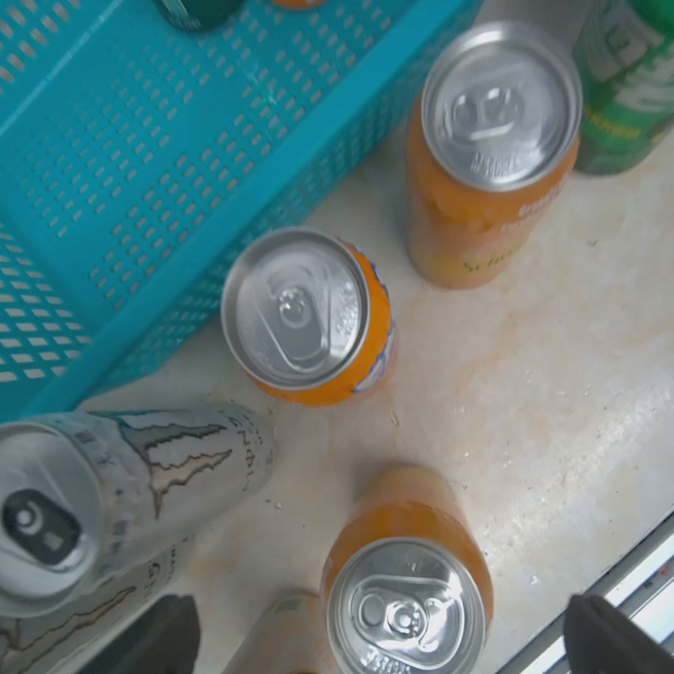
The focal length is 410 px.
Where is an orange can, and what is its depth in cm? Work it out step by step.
Position in the image: (494, 125)
Endpoints: (406, 146), (572, 166)
Apparent span = sqrt((572 - 406)**2 + (166 - 146)**2) = 167 px
True span ~ 5.8 cm
Depth = focal length * true span / apparent span = 410 * 5.8 / 167 = 14.2 cm
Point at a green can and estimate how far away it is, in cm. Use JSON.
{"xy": [663, 42], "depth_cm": 15.1}
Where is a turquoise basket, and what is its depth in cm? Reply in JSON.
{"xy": [40, 158], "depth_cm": 27.3}
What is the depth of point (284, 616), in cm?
22.0
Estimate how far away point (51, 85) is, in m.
0.273
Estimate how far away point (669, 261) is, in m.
0.237
